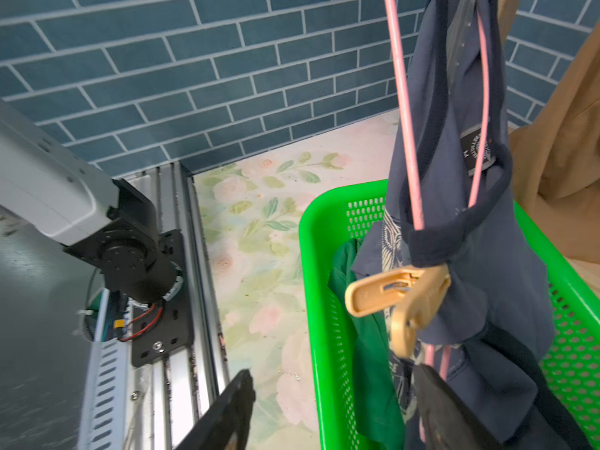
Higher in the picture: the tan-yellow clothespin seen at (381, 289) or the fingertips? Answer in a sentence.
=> The tan-yellow clothespin seen at (381, 289) is higher in the picture.
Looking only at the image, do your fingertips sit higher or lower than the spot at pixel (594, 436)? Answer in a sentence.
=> In the image, the fingertips appear higher than the spot at pixel (594, 436).
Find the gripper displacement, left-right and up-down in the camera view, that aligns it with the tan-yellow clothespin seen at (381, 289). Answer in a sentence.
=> Translate 2.2 centimetres right and 1.9 centimetres up.
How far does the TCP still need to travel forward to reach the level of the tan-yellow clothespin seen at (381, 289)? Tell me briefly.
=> Around 2.5 centimetres forward.
